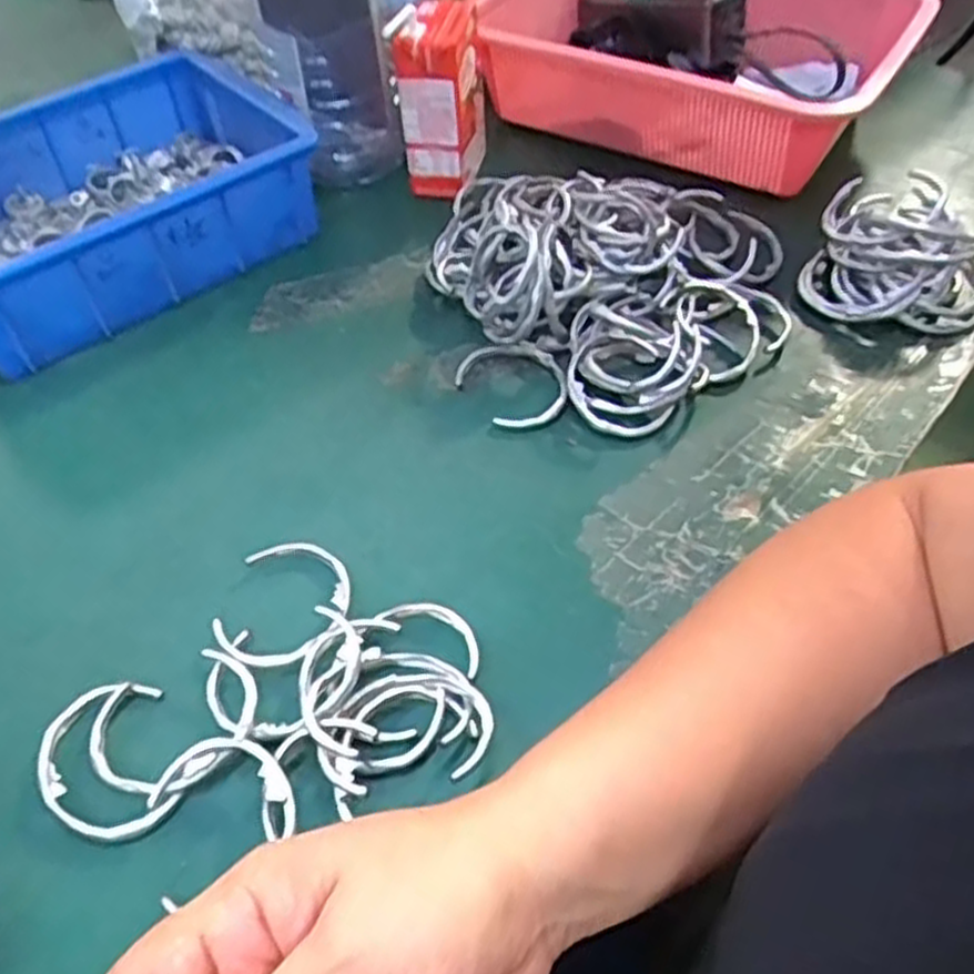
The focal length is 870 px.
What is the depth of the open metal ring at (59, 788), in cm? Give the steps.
Edges: (108, 684), (108, 842)
Physical size ~ 6.3 cm
Size in the image = 842 - 684 = 158 px
Depth = focal length * physical size / size in the image = 870 * 6.3 / 158 = 34.7 cm
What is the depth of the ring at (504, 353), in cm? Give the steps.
Edges: (454, 384), (567, 384)
Physical size ~ 6.3 cm
Size in the image = 567 - 454 = 113 px
Depth = focal length * physical size / size in the image = 870 * 6.3 / 113 = 48.5 cm
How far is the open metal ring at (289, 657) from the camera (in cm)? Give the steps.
Edges: (214, 637), (344, 566)
Physical size ~ 6.7 cm
Size in the image = sqrt((344 - 214)**2 + (637 - 566)**2) = 148 px
Depth = focal length * physical size / size in the image = 870 * 6.7 / 148 = 39.4 cm
